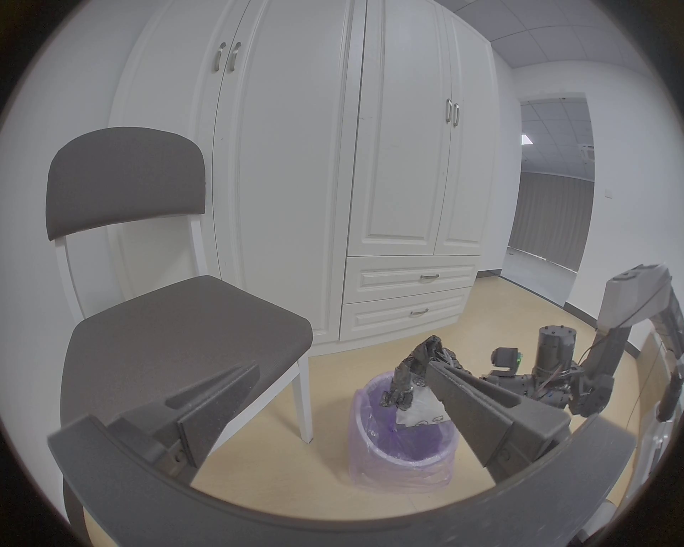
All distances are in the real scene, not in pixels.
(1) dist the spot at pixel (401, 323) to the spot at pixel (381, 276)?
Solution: approx. 30 cm
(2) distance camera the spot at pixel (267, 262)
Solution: approx. 53 cm
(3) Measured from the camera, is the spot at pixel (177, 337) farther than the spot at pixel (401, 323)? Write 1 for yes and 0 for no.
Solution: 0
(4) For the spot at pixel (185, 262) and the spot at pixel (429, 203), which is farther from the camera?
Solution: the spot at pixel (429, 203)
